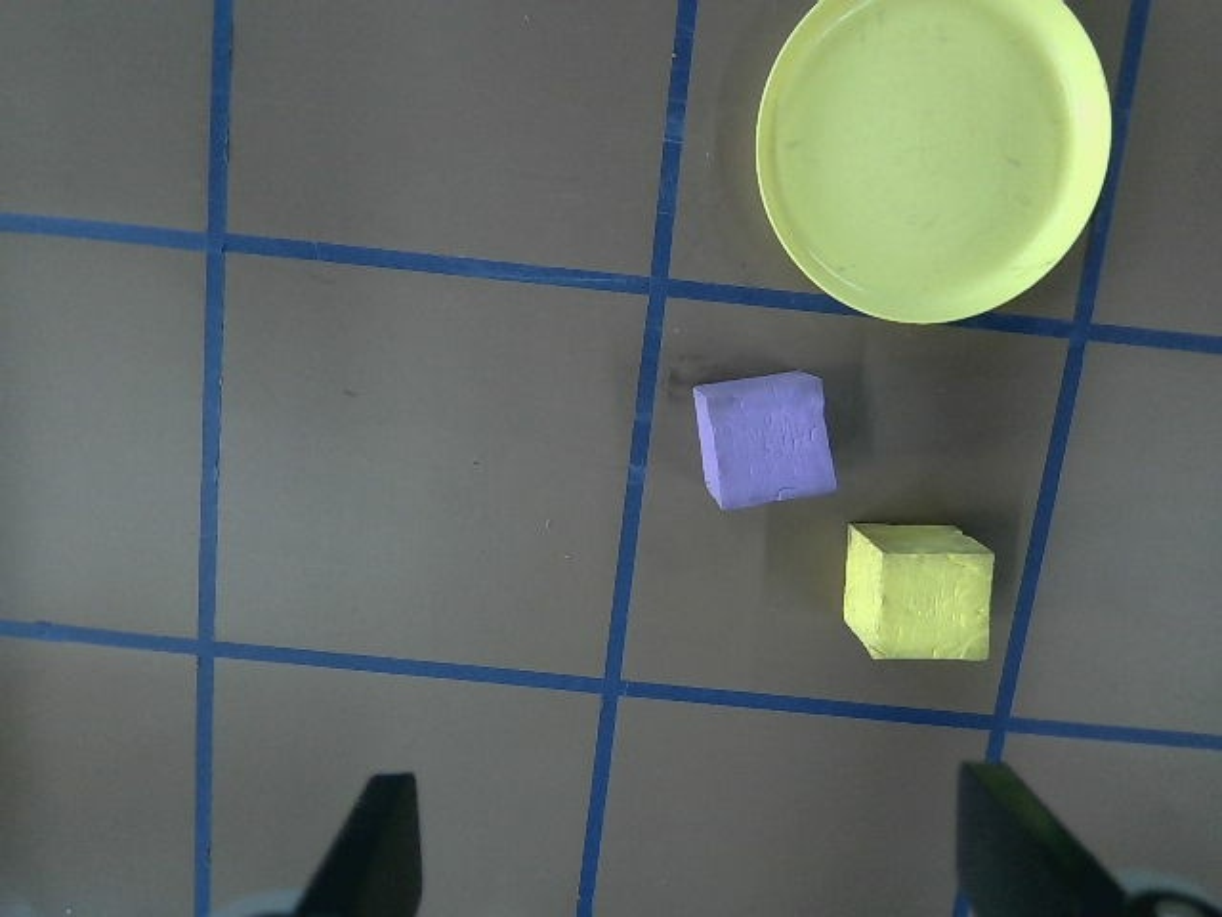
Ignore everything else; how wide is the block at (919, 581)? [millimetres] Return JSON.
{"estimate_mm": 77}
camera to the block at (919, 581) distance pls
[millimetres] Return JSON.
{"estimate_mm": 464}
At what distance from the camera does the plate at (936, 132) appear? [millimetres] Return JSON.
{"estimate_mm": 474}
Determine the distance from the block at (919, 581) to the plate at (936, 132). [millimetres] Return JSON.
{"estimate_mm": 240}
